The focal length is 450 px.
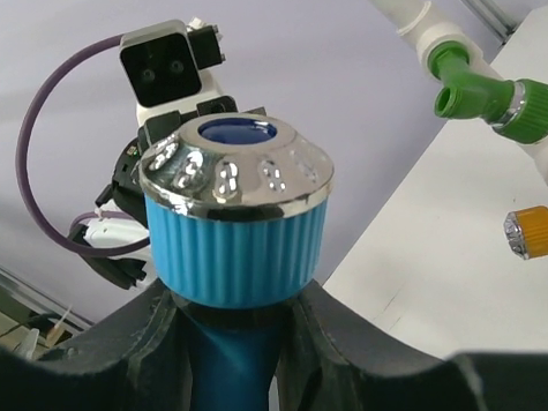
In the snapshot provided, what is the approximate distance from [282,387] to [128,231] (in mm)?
383

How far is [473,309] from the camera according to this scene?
563mm

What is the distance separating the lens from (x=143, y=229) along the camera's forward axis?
0.459 m

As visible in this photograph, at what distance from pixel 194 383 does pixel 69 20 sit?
32.60 inches

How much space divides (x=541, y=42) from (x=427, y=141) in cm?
25.6

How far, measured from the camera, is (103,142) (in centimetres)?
80.9

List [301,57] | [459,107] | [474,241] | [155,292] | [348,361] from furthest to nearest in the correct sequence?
[301,57] → [474,241] → [459,107] → [155,292] → [348,361]

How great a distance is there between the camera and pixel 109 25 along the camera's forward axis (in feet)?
2.569

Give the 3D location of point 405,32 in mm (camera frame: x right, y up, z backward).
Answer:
(102, 134, -360)

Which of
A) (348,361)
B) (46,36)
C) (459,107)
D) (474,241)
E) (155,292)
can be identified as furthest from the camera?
(46,36)

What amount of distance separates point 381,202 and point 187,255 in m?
0.902

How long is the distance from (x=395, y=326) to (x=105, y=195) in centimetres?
44.0

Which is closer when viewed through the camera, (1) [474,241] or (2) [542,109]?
(2) [542,109]

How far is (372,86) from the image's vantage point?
91.6cm

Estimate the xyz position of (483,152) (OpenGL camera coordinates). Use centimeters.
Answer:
(33.9, 8.5, -75.3)

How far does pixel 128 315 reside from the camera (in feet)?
0.295

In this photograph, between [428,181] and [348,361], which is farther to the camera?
[428,181]

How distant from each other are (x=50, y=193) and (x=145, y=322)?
32.28 inches

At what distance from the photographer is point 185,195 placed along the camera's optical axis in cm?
8.5

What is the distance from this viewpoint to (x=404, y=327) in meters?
0.640

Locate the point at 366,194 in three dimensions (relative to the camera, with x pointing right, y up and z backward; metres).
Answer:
(0.189, 0.022, -0.948)

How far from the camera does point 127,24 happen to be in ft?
2.592
